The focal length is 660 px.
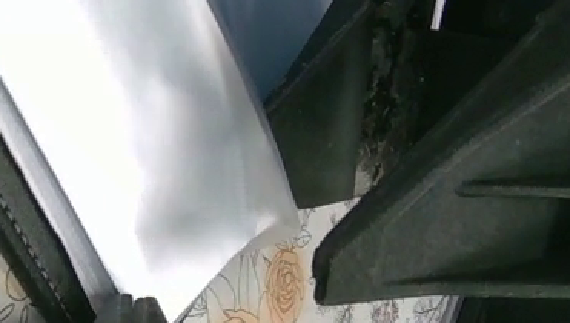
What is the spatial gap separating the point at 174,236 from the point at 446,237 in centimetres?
6.0

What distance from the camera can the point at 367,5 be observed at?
7.33 inches

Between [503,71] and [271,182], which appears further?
[271,182]

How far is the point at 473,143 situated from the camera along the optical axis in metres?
0.14

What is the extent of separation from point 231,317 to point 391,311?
0.14 m

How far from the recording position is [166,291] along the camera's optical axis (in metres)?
0.15

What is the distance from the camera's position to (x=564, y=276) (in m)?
0.17

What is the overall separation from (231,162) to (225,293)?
0.143 feet

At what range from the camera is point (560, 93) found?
156 millimetres

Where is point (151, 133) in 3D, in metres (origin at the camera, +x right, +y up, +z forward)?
(-0.031, 0.007, 0.150)

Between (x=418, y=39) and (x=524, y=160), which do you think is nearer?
(x=524, y=160)

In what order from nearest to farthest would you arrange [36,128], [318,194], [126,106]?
1. [36,128]
2. [126,106]
3. [318,194]

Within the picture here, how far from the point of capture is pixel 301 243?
0.24m

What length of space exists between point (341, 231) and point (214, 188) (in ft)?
0.13

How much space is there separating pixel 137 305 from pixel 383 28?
0.340 ft

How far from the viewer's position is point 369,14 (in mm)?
187

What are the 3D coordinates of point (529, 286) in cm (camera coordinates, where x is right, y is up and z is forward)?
(5.3, -2.9, 16.0)

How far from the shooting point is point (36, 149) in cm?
12.5

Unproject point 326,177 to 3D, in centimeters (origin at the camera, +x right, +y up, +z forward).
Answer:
(1.1, -0.5, 19.6)

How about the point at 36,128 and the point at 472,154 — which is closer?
the point at 36,128

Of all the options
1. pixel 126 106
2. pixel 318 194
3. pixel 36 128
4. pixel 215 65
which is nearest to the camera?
pixel 36 128

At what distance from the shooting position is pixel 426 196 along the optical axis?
0.470 feet

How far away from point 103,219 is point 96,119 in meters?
0.02
